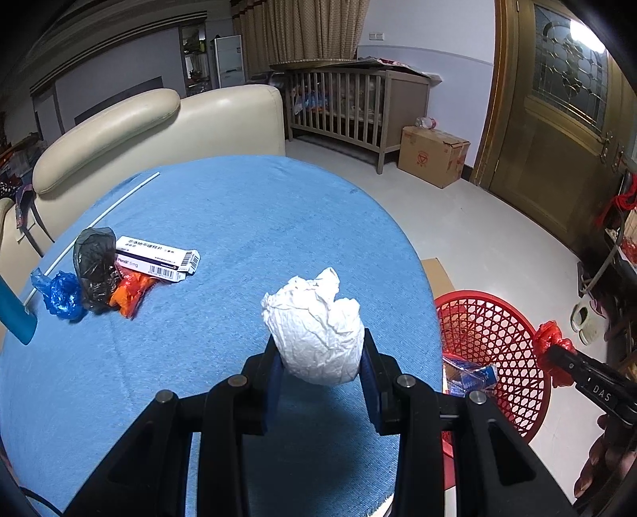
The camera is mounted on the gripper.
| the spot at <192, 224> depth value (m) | 0.348 |
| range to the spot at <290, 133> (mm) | 2377 |
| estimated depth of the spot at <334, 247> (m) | 0.297 |
